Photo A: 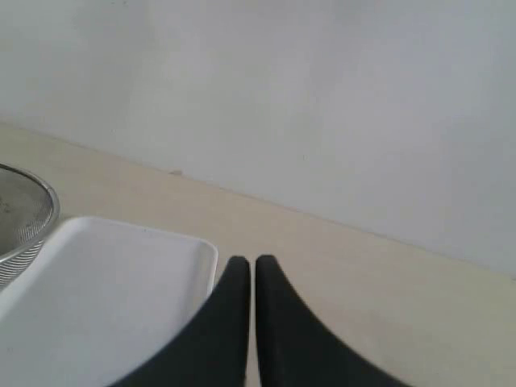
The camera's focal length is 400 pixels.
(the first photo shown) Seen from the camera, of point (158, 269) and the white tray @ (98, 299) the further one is point (158, 269).
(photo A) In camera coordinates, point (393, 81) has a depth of 0.568 metres.
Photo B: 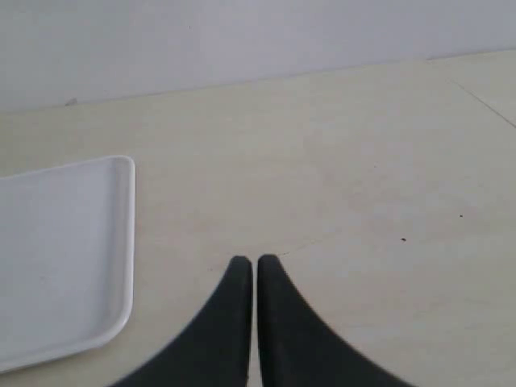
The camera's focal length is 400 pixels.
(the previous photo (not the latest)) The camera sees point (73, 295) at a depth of 0.398 metres.
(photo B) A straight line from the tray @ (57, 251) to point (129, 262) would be 0.075 metres long.
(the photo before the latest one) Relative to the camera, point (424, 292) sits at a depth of 0.556 metres.
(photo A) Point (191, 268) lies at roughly 0.479 metres from the camera.
